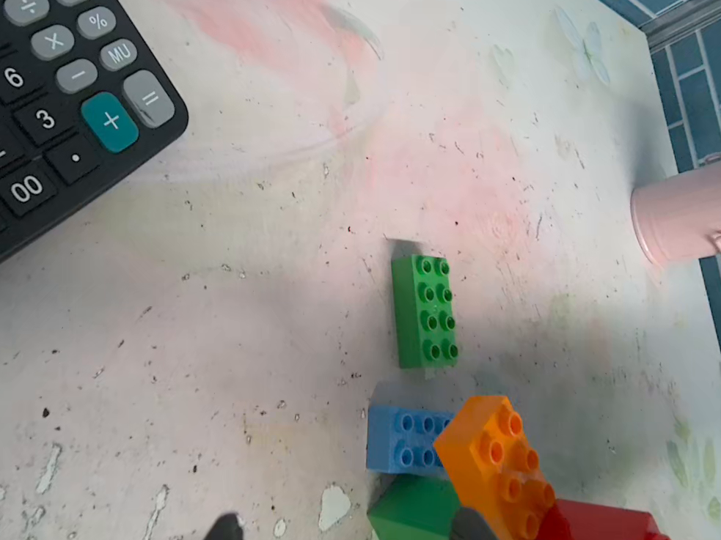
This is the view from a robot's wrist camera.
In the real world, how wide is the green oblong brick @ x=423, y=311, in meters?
About 0.036 m
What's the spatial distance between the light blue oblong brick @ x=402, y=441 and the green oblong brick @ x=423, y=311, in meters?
About 0.070 m
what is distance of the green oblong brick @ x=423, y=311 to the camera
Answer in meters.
About 0.297 m
